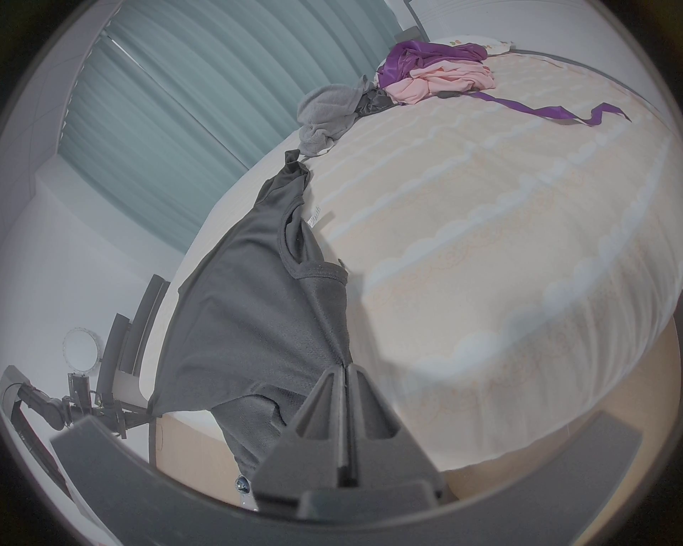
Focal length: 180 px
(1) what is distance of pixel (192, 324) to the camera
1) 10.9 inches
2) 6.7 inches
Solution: 1
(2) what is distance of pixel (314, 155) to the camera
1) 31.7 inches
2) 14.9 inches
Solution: 2
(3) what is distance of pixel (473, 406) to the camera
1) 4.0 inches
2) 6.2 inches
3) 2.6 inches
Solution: 3
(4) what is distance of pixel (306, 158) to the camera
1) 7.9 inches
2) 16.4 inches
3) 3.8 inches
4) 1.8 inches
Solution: 2
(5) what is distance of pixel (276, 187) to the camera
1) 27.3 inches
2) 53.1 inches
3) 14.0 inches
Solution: 3
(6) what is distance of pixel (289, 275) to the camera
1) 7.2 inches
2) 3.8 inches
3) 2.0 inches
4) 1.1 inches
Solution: 1
